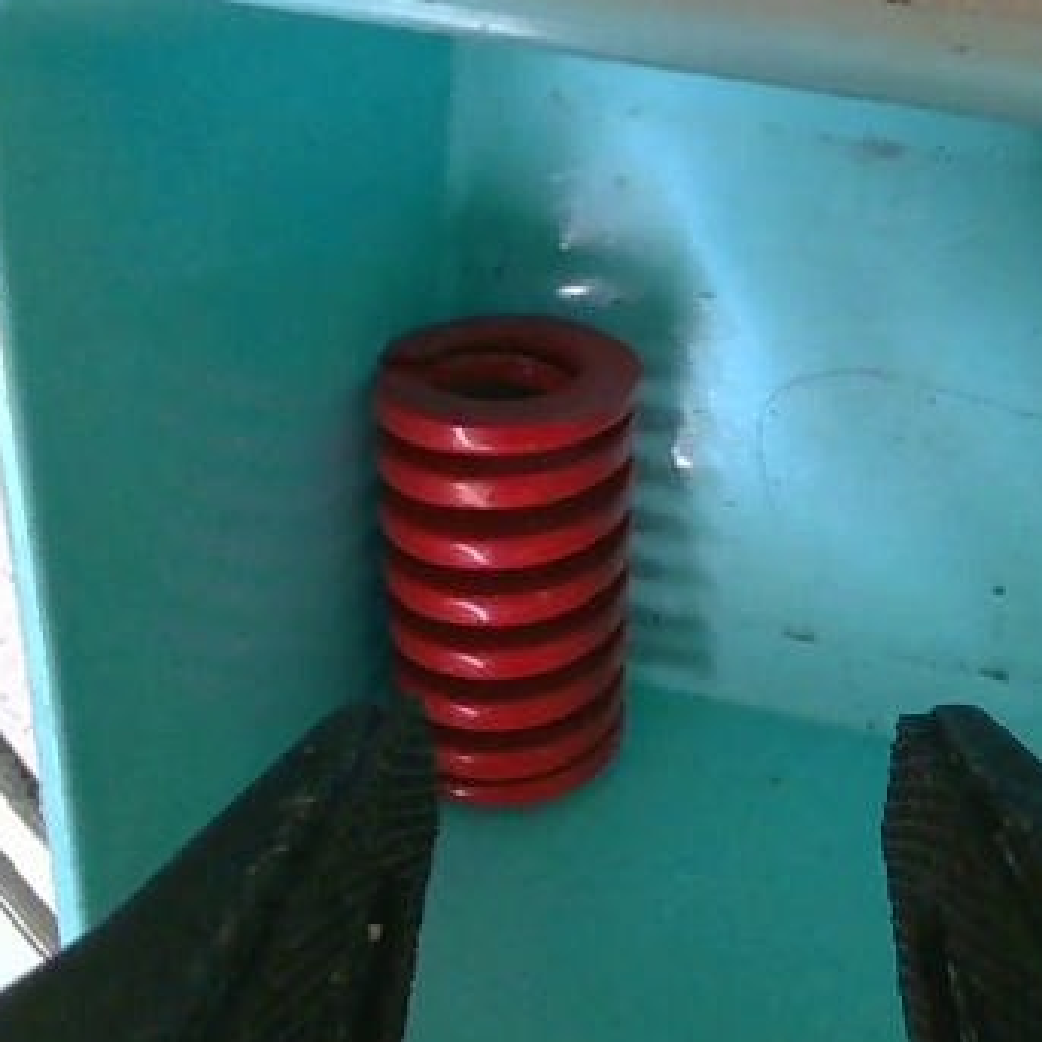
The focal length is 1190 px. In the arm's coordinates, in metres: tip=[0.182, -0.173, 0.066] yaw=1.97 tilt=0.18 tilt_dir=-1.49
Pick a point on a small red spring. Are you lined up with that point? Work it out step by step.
Small red spring: at (505, 414)
Spot straight below the gripper: (752, 457)
Offset right in the image ≈ -0.023 m
Offset up in the image ≈ 0.016 m
Image right, in the arm's axes = (cos(yaw), sin(yaw)) = (cos(1.97), sin(1.97)) = (-0.389, 0.921)
Image up, in the arm's axes = (-sin(yaw), cos(yaw)) = (-0.921, -0.389)
Move = offset right * image right + offset up * image up = -0.023 * (-0.389, 0.921) + 0.016 * (-0.921, -0.389) = (-0.006, -0.027) m
Goal = tip + move = (0.182, -0.173) + (-0.006, -0.027) = (0.176, -0.200) m
Distance to move = sqrt((-0.006)^2 + (-0.027)^2) = 0.028 m
Lined up (within 0.02 m)? 0.028 >= 0.02, so no
